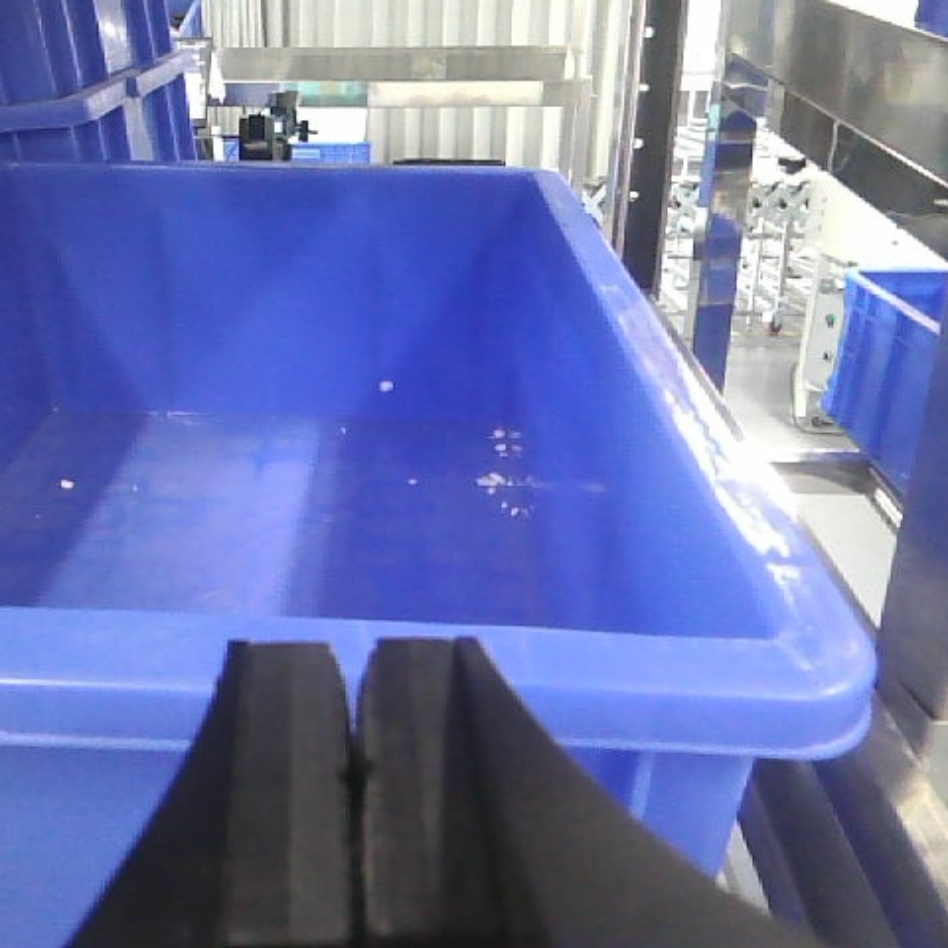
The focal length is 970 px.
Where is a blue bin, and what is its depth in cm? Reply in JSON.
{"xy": [875, 395], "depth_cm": 97.1}
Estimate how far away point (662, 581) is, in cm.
27.4
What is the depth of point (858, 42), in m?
0.643
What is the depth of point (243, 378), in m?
0.654
